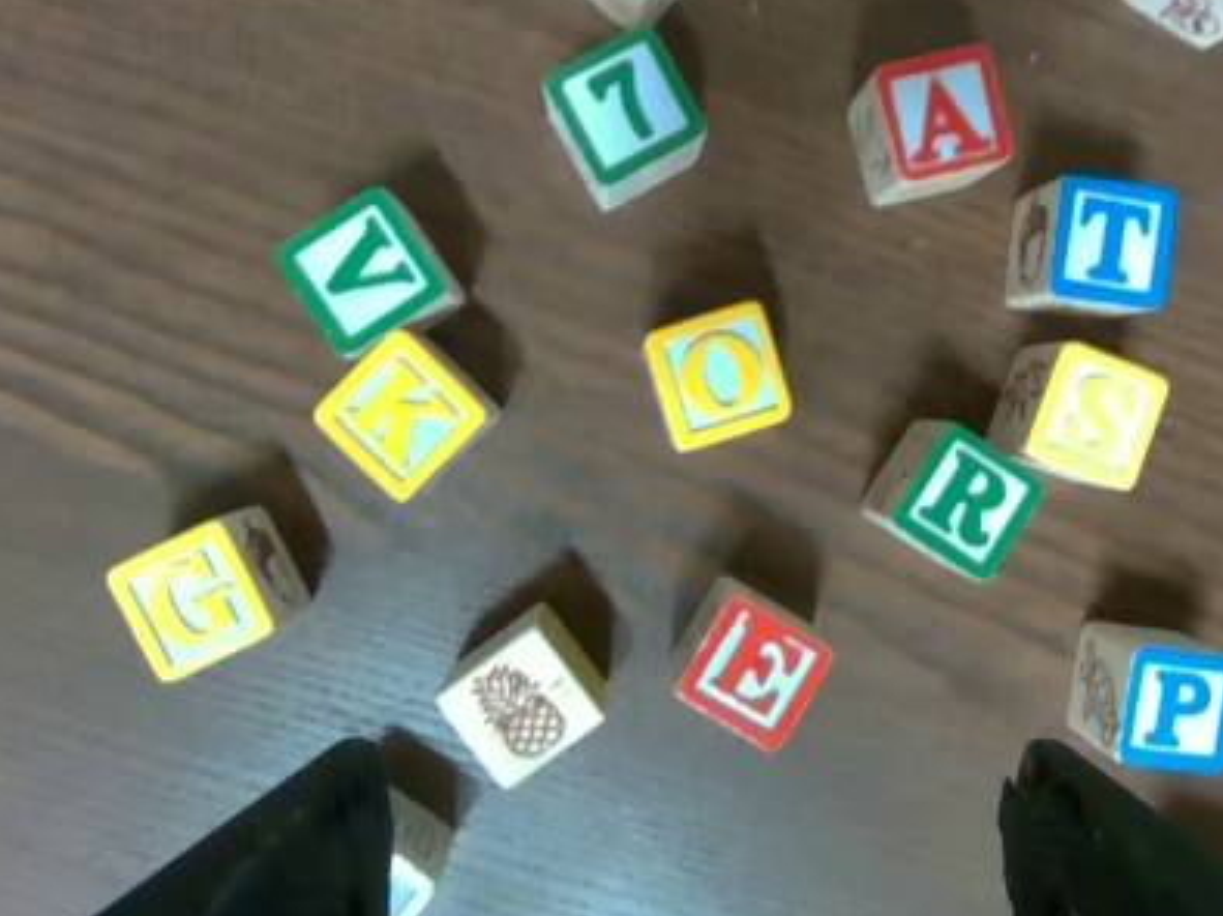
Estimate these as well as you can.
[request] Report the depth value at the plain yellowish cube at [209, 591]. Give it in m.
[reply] That's 0.235 m.
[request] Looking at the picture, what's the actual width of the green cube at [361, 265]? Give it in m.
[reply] roughly 0.032 m
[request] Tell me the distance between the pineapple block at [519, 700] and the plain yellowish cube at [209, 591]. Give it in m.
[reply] About 0.077 m.
